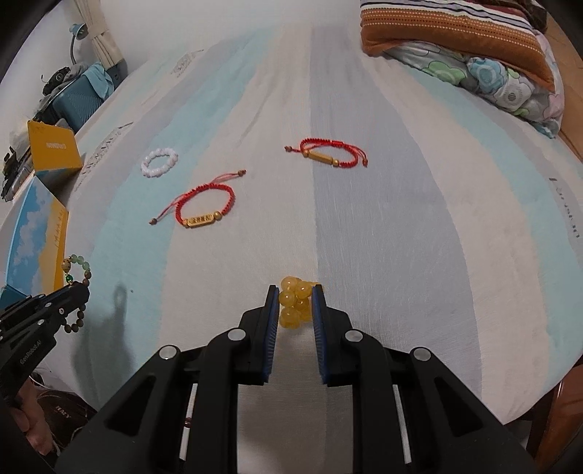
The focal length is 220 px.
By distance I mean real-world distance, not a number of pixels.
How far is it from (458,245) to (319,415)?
0.657ft

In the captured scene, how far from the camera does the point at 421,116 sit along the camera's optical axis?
0.31m

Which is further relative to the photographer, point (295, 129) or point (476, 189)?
point (295, 129)

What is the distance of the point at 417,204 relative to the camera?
0.21 metres

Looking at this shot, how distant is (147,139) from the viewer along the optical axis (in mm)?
342

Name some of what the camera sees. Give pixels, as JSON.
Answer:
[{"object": "bunched yellow amber bead bracelet", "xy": [294, 303]}]

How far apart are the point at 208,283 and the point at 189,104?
440 mm

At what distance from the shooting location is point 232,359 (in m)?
0.06

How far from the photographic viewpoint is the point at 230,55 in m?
0.60

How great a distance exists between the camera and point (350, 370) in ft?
0.20

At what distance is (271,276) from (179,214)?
0.417 ft

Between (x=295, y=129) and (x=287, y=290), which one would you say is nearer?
(x=287, y=290)

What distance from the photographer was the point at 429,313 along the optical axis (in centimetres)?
15.9

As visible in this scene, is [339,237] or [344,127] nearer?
[339,237]

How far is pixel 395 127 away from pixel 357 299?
0.26 metres

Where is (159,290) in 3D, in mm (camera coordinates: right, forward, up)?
(-136, 186, -51)

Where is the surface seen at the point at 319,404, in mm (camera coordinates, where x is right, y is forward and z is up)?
(16, 133, -124)

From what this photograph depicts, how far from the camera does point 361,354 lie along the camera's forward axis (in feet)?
0.21
